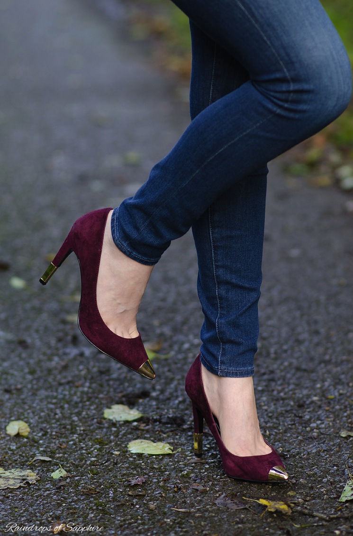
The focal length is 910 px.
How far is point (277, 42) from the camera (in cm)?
100.3
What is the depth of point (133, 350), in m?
1.201
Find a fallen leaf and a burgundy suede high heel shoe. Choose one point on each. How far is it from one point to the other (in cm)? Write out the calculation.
Fallen leaf: pixel (149, 447), depth ≈ 126.4 cm
Burgundy suede high heel shoe: pixel (89, 308), depth ≈ 120.7 cm
Gap in the image plane ≈ 21.0 cm
Depth gap = 126.4 − 120.7 = 5.7 cm
Distance = √(gap in the image plane² + depth gap²) = √(21.0² + 5.7²) = 21.8 cm
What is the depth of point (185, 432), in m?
1.314
